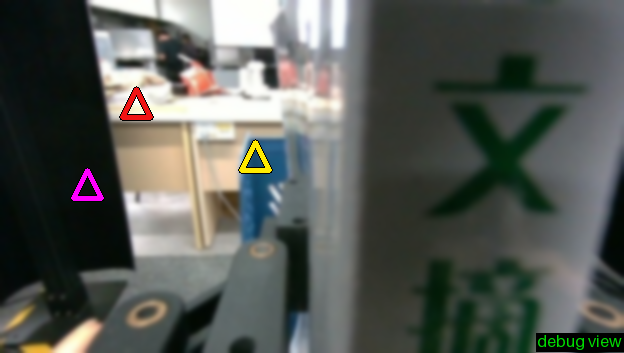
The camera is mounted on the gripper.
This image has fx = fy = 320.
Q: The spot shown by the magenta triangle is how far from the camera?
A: 1.09 m
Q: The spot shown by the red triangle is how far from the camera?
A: 1.36 m
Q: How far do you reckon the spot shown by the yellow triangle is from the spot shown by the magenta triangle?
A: 1.07 m
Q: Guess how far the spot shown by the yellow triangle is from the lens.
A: 0.30 m
